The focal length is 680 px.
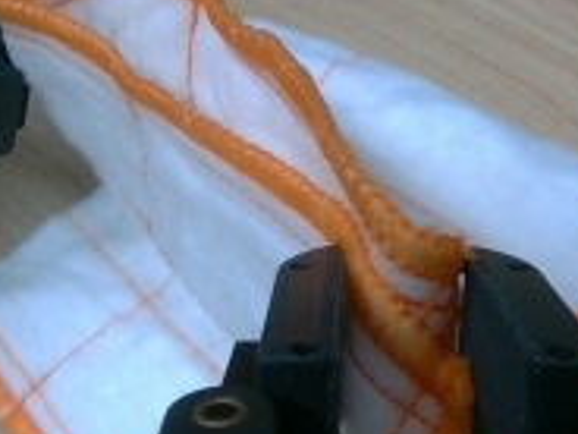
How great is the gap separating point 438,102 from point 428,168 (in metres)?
0.019

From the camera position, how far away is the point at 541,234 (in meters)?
0.139

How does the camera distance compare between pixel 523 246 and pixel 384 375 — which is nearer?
pixel 384 375

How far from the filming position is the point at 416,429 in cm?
9.4

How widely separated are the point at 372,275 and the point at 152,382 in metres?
0.083

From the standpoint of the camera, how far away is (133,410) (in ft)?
0.505

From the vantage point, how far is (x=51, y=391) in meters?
0.159

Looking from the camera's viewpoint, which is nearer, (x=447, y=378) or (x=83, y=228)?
(x=447, y=378)

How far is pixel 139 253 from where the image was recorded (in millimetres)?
184

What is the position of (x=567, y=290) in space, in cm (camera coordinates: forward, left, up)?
(13.2, -5.6, -1.5)

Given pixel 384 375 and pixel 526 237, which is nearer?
pixel 384 375

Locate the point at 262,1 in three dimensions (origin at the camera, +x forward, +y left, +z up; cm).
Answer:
(25.5, 0.9, 7.7)

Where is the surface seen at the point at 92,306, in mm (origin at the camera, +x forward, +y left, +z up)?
(174, 49, -23)

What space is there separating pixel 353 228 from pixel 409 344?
1.8 cm

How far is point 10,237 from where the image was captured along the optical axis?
21.7 centimetres

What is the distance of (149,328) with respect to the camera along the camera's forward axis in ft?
0.548

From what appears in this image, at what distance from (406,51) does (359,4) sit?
3.2 centimetres

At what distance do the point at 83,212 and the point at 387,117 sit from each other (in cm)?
9.2

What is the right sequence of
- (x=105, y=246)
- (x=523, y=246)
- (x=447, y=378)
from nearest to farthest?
1. (x=447, y=378)
2. (x=523, y=246)
3. (x=105, y=246)

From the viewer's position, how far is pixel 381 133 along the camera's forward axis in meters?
0.163

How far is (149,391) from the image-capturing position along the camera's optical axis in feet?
0.511

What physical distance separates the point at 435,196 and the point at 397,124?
2.1 cm

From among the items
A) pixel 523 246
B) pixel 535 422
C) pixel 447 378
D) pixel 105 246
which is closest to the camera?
pixel 535 422
